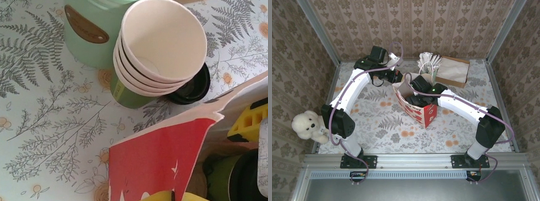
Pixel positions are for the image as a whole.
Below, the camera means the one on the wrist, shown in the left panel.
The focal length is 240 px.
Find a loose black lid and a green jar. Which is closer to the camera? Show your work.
Loose black lid: at (194, 85), depth: about 39.4 cm
Green jar: at (88, 24), depth: about 26.4 cm
Depths: 26.4 < 39.4
Closer: green jar
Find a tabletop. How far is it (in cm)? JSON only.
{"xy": [32, 122], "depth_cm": 30.9}
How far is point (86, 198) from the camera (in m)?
0.311
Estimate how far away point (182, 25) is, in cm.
25.7
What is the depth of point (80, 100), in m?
0.338
